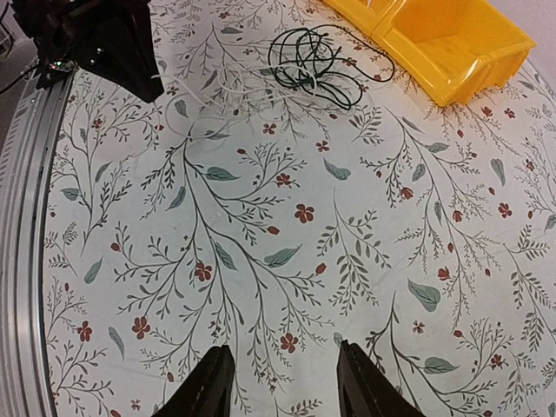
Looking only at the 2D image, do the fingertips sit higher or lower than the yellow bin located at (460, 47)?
In the 2D image, the fingertips appear lower than the yellow bin located at (460, 47).
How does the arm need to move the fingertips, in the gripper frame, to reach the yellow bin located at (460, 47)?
The end effector reaches the yellow bin located at (460, 47) with its fingertips after moving 0.254 m to the right, 0.153 m up and 0.321 m forward.
